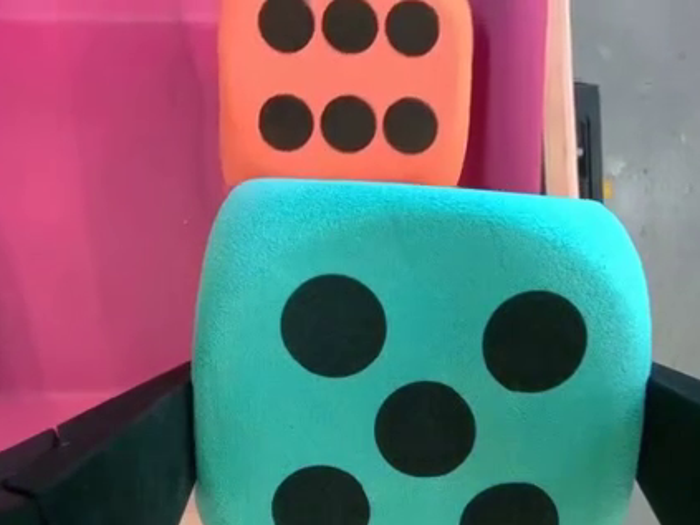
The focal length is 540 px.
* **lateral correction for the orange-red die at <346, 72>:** Left.
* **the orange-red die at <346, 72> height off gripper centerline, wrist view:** 6.2 cm up.
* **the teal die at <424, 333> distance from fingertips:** 2.5 cm.
